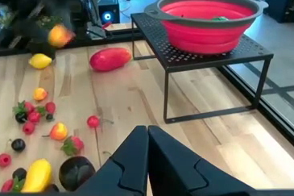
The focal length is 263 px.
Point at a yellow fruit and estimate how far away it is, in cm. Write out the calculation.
Location: (39, 60)
Edges: (28, 61), (51, 61)
Apparent size = 51 − 28 = 23 px
Actual size ≈ 6.5 cm
Distance from the camera = focal length × actual size ÷ apparent size = 263 × 6.5 ÷ 23 = 74.3 cm
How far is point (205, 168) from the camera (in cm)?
6.9
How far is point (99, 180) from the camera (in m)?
0.062
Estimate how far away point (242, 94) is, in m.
0.624
